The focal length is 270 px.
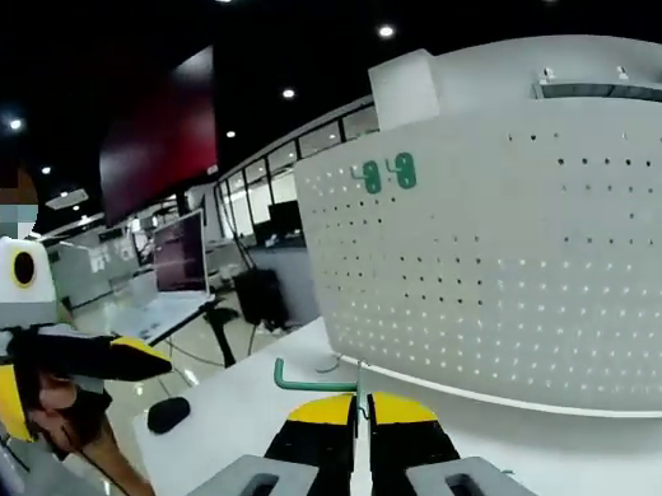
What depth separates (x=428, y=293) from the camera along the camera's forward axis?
1.070 feet

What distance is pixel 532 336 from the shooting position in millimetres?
232

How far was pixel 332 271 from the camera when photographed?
448 millimetres

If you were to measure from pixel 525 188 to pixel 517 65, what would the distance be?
2768 millimetres

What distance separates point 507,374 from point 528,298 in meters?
0.113

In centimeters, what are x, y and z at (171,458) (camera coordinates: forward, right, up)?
(25.9, -25.9, -30.7)

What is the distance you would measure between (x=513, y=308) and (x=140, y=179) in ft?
2.901

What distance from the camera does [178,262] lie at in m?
0.740

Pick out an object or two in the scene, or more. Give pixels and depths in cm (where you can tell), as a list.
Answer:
- white perforated metal pegboard (549, 274): 21.0 cm
- green L-shaped plastic hook (317, 387)

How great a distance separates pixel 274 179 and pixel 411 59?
3.654m

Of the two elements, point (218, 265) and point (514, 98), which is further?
point (218, 265)

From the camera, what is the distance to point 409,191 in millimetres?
312

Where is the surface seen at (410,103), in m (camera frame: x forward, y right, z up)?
(2.350, 0.752, 1.475)

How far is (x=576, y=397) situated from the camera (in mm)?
188

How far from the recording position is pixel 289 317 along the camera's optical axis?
8.576 feet

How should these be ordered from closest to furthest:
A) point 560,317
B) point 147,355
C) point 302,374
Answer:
1. point 147,355
2. point 560,317
3. point 302,374

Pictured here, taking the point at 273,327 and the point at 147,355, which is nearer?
the point at 147,355

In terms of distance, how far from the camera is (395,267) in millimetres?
354
